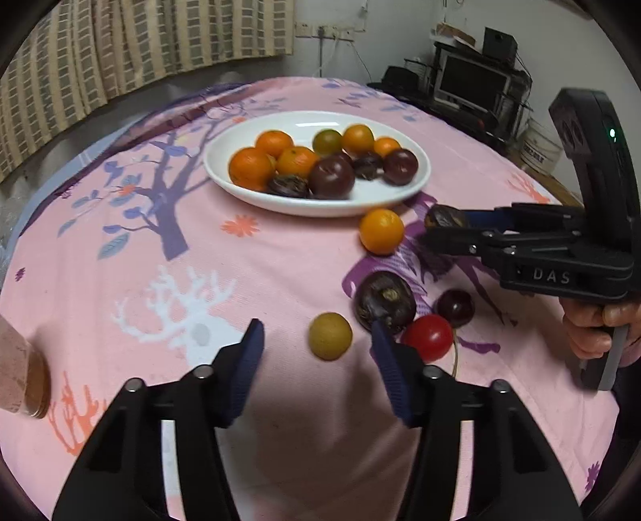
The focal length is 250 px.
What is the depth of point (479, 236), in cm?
12.2
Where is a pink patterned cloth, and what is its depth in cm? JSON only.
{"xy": [240, 281], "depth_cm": 17.2}
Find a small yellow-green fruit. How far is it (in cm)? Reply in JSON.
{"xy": [329, 336], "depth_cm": 13.1}
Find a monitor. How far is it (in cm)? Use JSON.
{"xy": [473, 84], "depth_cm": 92.1}
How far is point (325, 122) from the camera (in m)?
0.334
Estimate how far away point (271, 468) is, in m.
0.096
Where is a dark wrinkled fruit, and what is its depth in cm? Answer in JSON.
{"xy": [386, 301], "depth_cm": 14.7}
